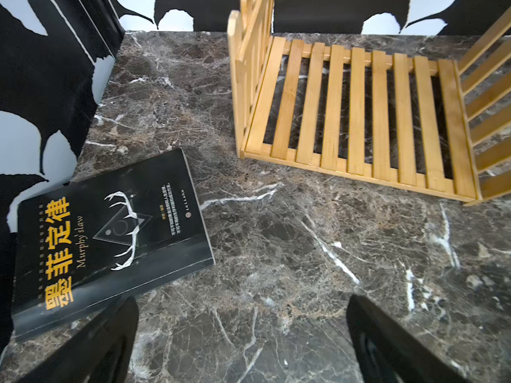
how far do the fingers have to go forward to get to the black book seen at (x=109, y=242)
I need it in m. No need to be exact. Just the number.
0.13

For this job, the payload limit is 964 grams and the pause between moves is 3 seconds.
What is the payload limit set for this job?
The payload limit is 964 grams.

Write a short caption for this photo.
A black book and a slatted wooden rack sit on a marbled surface below a robot gripper.

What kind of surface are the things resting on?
A dark, marble-patterned surface

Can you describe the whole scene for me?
A black book with yellow Chinese lettering and a white antler design lies on the left of a dark marbled surface. A light wooden rack with slats stands toward the upper right, and a black material with white shapes runs along the back and left side. Two dark gripper fingers show at the bottom edge.

